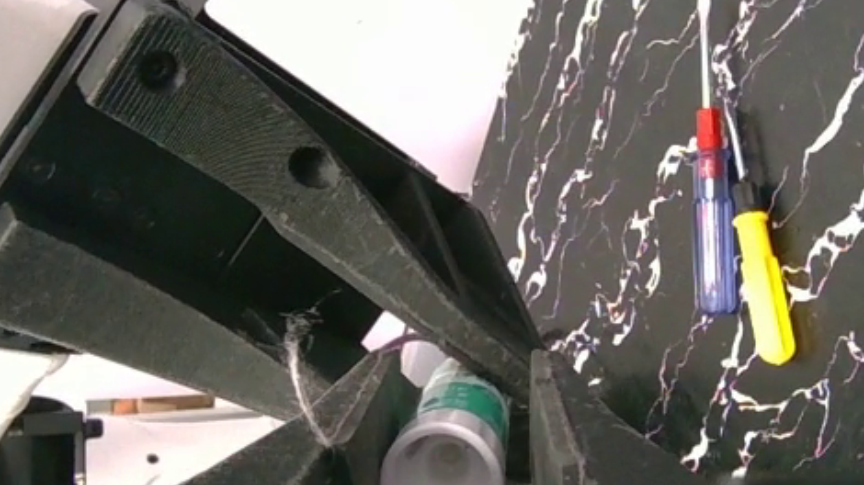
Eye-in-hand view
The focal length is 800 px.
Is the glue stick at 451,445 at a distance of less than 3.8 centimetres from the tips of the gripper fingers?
Yes.
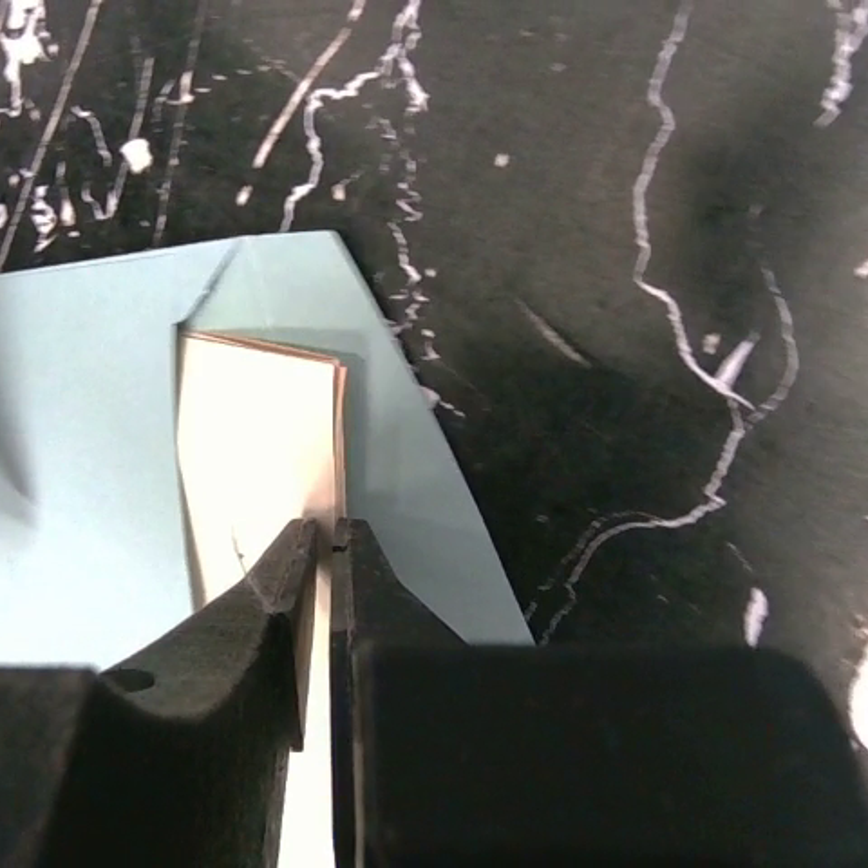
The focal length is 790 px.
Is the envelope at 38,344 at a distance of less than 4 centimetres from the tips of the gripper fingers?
No.
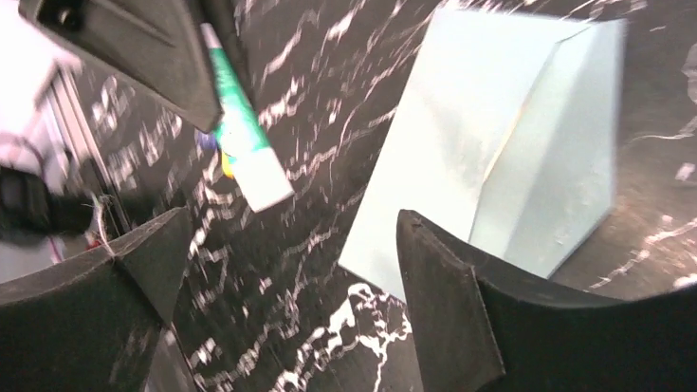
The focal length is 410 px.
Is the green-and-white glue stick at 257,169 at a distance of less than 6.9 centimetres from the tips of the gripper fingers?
Yes.
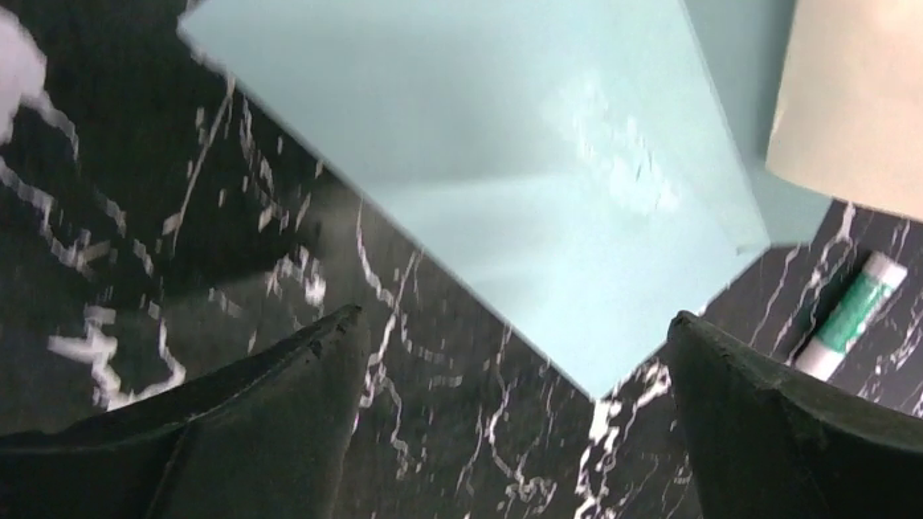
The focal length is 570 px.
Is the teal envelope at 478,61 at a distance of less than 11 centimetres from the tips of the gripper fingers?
Yes.
